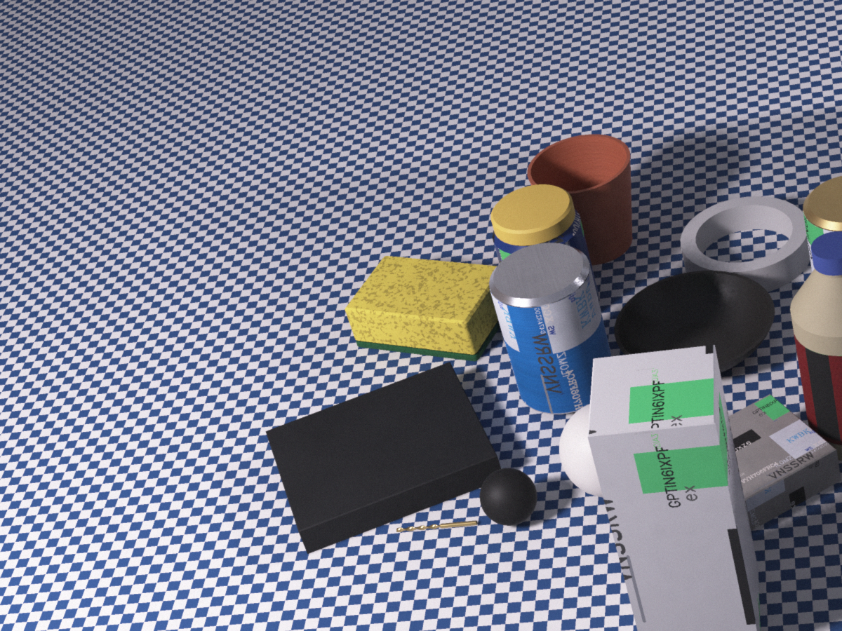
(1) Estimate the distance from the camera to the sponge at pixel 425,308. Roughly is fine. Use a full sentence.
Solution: The sponge at pixel 425,308 has a depth from the camera of 139 centimeters.
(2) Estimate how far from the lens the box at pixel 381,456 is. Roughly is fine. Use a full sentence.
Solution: The box at pixel 381,456 sits 129 centimeters from the camera.
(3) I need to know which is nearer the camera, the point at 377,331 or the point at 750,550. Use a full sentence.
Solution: Of the point at 377,331 and the point at 750,550, the camera is closer to the point at 750,550.
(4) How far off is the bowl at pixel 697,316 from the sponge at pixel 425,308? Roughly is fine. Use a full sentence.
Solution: The segment joining the sponge at pixel 425,308 and the bowl at pixel 697,316 has a length of 21 centimeters.
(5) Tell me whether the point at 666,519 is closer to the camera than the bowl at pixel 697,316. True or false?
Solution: True
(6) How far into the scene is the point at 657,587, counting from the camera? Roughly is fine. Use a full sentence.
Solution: The camera is separated from the point at 657,587 by 106 centimeters.
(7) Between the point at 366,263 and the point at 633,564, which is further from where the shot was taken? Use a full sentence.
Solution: Comparing how far the point at 633,564 and the point at 366,263 are from the camera, the farther is the point at 366,263.
